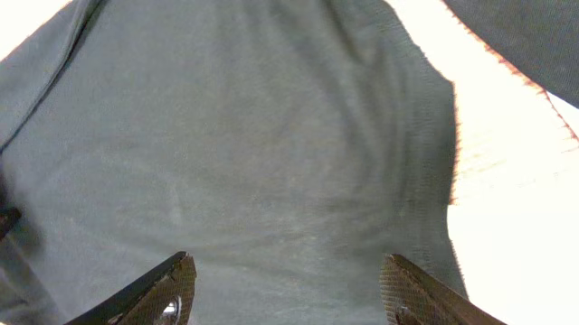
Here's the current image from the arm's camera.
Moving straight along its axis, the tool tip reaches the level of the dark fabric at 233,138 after 16.3cm.
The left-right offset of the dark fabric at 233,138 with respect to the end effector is 4.6cm left.
